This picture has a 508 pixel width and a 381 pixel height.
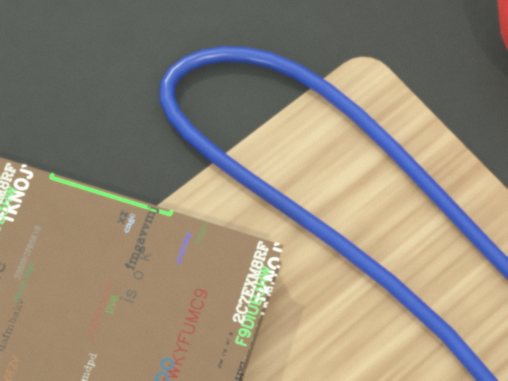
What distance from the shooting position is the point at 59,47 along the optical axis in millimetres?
409

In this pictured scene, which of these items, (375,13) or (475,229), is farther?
(375,13)

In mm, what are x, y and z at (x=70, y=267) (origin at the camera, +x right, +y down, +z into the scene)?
(-58, 24, 359)

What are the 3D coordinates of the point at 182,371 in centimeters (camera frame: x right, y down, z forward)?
(-2.2, 5.6, 34.7)

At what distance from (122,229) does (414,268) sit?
0.321 ft

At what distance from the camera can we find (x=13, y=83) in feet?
1.324

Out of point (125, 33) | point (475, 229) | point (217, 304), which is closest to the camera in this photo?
point (217, 304)

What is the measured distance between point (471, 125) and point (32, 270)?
0.523 feet

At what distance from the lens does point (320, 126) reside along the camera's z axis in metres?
0.398

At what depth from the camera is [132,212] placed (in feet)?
1.201

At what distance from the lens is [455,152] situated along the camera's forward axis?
394mm

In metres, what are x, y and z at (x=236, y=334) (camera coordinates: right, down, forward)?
(-0.005, 0.045, 0.352)

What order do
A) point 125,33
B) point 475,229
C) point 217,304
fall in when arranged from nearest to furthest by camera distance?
point 217,304
point 475,229
point 125,33

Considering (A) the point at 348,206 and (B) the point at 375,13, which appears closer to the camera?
(A) the point at 348,206

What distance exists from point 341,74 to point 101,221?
104 millimetres

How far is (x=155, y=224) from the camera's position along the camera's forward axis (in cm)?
36.5

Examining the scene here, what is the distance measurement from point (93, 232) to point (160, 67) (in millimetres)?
74

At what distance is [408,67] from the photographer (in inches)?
16.04

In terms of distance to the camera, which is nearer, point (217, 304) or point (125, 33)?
point (217, 304)

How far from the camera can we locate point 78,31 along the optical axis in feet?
1.350

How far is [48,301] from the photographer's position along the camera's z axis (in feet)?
1.165

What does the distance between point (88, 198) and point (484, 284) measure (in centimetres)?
13.4

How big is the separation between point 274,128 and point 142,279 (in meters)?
0.076
